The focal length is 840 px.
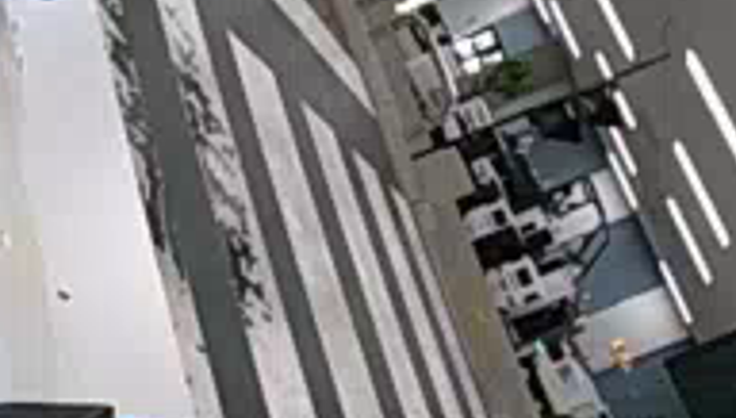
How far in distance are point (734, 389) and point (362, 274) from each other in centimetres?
311.4

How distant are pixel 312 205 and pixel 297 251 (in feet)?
1.782

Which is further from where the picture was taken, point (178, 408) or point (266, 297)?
point (266, 297)

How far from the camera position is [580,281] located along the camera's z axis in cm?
939.3

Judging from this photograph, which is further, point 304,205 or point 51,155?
point 304,205

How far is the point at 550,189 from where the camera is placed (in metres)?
9.263

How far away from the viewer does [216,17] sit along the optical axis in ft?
13.000

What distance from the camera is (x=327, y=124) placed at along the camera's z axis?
5.236m

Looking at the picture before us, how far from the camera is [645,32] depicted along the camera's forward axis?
718.8 centimetres

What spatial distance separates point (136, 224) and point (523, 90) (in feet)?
24.587

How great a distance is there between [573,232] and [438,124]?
8.057 feet

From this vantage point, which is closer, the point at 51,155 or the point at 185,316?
the point at 51,155

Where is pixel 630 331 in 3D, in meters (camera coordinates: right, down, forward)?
(3.050, 1.419, 9.556)

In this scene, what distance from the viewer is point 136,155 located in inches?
96.71

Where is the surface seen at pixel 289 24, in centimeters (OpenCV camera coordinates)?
(-50.4, -119.8, 539.9)

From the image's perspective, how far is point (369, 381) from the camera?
3924 mm

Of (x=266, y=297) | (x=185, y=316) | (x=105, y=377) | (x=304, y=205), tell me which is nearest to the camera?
(x=105, y=377)

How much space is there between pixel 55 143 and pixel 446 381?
16.872 ft

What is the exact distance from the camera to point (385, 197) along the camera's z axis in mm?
6218

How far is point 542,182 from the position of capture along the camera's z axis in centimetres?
927.4

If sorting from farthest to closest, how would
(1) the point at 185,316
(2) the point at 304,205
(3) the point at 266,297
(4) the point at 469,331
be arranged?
(4) the point at 469,331 → (2) the point at 304,205 → (3) the point at 266,297 → (1) the point at 185,316

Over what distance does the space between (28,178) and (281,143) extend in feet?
11.583

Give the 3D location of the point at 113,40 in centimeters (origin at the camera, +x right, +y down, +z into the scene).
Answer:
(-82.3, -54.9, 271.9)
